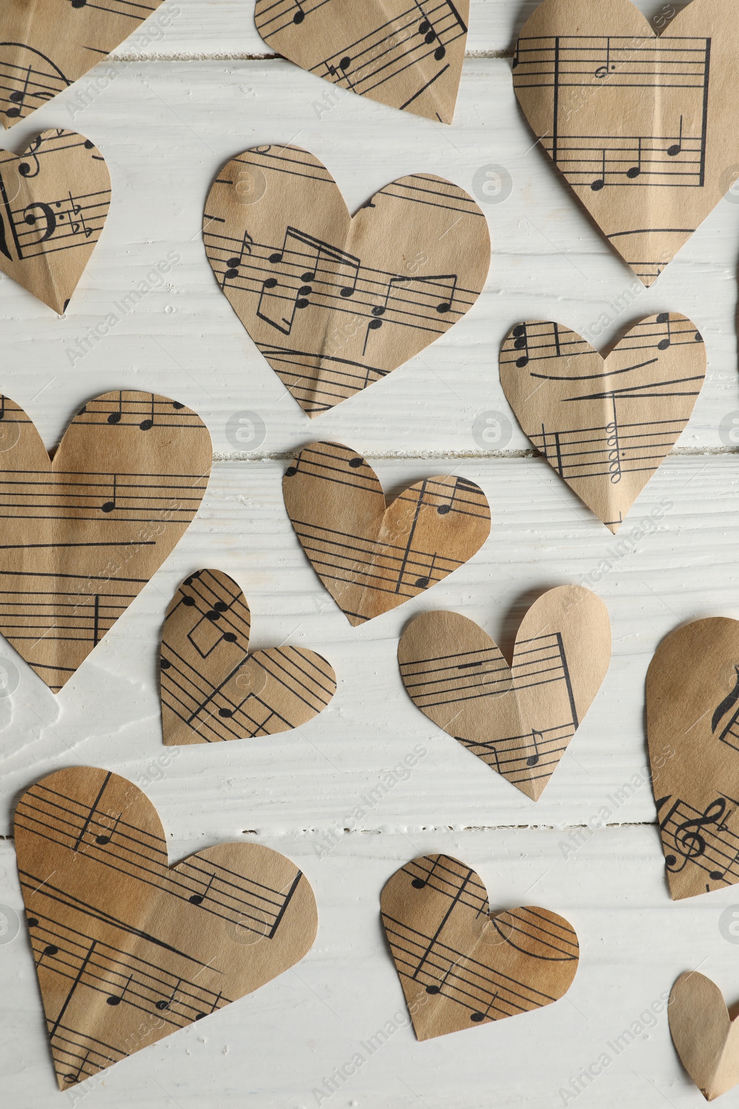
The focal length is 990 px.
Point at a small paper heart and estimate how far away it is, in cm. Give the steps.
Pixel: (517, 692)
Edge pixels: (413, 699), (608, 661)
Apparent size = √((608 - 413)² + (699 - 661)²) = 199 px
Actual size ≈ 4.5 cm
Depth = focal length × actual size / apparent size = 990 × 4.5 / 199 = 22.4 cm
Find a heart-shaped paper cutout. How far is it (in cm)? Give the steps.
Pixel: (142, 918)
Edge pixels: (18, 861), (270, 978)
Apparent size = √((270 - 18)² + (978 - 861)²) = 278 px
Actual size ≈ 6.3 cm
Depth = focal length × actual size / apparent size = 990 × 6.3 / 278 = 22.4 cm
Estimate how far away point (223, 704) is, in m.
0.223
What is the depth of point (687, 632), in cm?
22.9
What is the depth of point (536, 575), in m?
0.229
